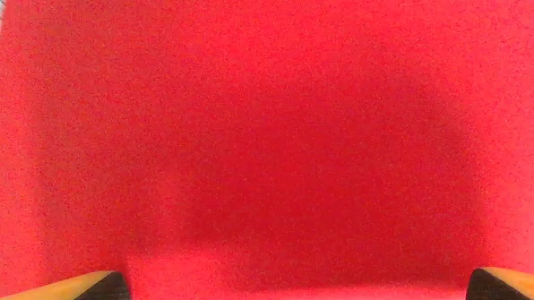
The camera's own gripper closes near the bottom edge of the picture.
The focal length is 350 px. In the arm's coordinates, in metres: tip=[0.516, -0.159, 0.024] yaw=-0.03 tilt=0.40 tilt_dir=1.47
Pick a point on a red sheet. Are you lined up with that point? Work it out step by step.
Red sheet: pixel (234, 119)
Where the gripper would land: (295, 279)
Error right in the picture ≈ -0.016 m
Error up in the picture ≈ 0.045 m
Picture right, in the arm's axes = (cos(yaw), sin(yaw)) = (cos(-0.03), sin(-0.03)) = (1.000, -0.030)
Picture up, in the arm's axes = (-sin(yaw), cos(yaw)) = (0.030, 1.000)
Move = error right × picture right + error up × picture up = -0.016 × (1.000, -0.030) + 0.045 × (0.030, 1.000) = (-0.015, 0.045) m
Target = tip + move = (0.516, -0.159) + (-0.015, 0.045) = (0.501, -0.114) m
Length of the move = √((-0.015)² + 0.045²) = 0.047 m
Lined up (within 0.02 m)? 0.047 ≥ 0.02, so no
